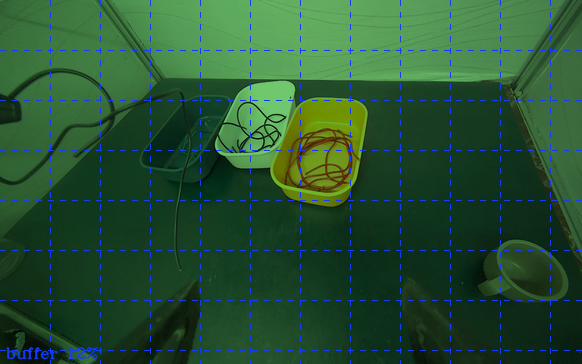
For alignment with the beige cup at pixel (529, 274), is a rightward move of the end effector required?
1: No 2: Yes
2: Yes
